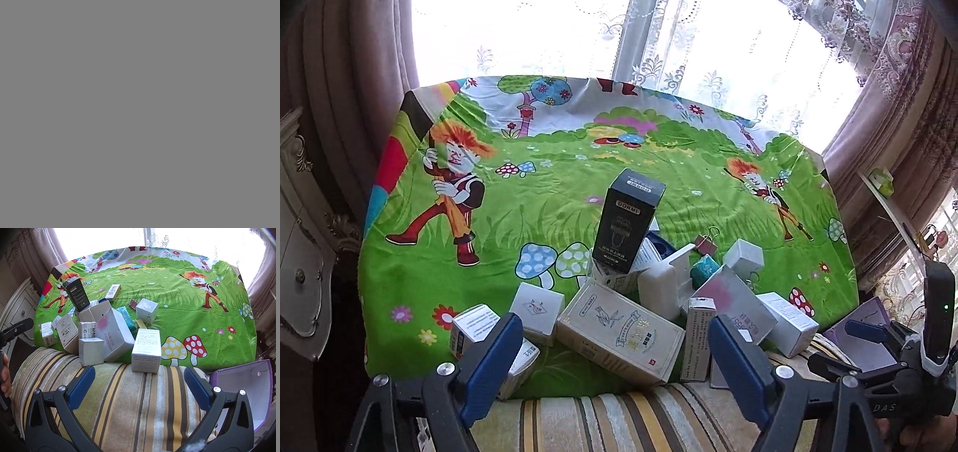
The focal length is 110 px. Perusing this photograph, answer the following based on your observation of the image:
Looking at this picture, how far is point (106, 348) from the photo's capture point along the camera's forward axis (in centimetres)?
18.7

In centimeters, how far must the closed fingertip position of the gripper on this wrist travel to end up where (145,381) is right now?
3.0

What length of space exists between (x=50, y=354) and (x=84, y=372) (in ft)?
0.590

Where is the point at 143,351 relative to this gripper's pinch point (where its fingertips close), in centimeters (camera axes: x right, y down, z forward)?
(0.4, -1.3, 1.8)

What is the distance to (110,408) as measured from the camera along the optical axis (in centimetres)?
9.9

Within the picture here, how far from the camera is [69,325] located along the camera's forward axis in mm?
208

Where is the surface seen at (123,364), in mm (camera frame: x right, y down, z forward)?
(-30, 54, 190)

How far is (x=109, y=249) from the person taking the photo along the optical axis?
1.745 ft

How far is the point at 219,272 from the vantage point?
32.2 cm

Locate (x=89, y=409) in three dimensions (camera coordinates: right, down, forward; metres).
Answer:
(-0.060, 0.090, 0.095)

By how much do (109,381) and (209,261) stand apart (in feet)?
2.276

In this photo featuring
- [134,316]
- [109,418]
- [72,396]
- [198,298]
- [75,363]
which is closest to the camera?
[72,396]

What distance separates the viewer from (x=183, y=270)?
0.394 metres

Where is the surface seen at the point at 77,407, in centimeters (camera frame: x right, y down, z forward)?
(-4.9, 5.7, 5.9)

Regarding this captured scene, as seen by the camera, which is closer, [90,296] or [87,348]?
[87,348]

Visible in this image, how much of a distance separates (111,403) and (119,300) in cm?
27.3

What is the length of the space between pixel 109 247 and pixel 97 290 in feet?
1.546

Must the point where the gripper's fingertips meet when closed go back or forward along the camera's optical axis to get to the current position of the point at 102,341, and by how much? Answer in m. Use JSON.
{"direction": "forward", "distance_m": 0.049}

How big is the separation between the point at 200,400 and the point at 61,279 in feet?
2.015

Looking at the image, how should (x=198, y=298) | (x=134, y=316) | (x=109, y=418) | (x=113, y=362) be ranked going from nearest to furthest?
(x=109, y=418) < (x=113, y=362) < (x=134, y=316) < (x=198, y=298)

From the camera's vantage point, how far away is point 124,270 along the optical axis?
1.395 feet

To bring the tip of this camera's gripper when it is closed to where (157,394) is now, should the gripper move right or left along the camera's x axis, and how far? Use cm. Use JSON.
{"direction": "right", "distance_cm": 2.2}

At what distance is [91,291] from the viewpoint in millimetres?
355

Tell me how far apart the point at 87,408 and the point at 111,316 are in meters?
0.164

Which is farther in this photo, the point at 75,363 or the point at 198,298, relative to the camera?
the point at 198,298

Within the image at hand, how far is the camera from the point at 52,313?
0.306 metres

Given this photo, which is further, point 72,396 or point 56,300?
point 56,300
